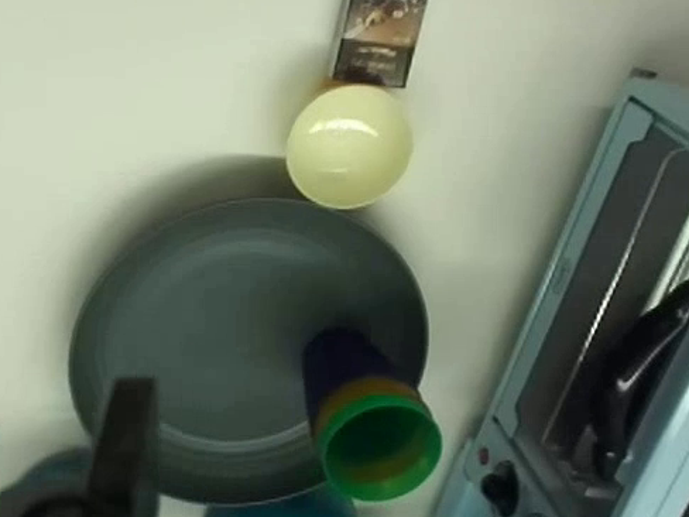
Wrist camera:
How far does the grey plate @ (213, 334) lie from the point of view of this shot?
A) 0.724 metres
B) 0.351 metres
A)
Estimate how far from the lens the small cream-white bowl @ (349, 147) is.
A) 1.192 metres
B) 0.663 metres
C) 0.205 metres
D) 0.369 metres
B)
Can you tell how far point (60, 266) is from the camera?
A) 0.326 metres
B) 0.157 metres
C) 1.399 metres
D) 0.675 metres
D)
dist the grey plate @ (213, 334) to the small cream-white bowl @ (349, 147)?
A) 0.304 metres
B) 0.167 metres
B)
Can you tell how far point (305, 312) is from the camera?
A) 0.460 metres
B) 0.733 metres
B)
Give me the range from the camera to point (226, 249).
A) 1.291 metres
B) 0.689 metres
B)
Let me know the depth of point (444, 188).
A) 0.496 metres
B) 0.721 metres
B)
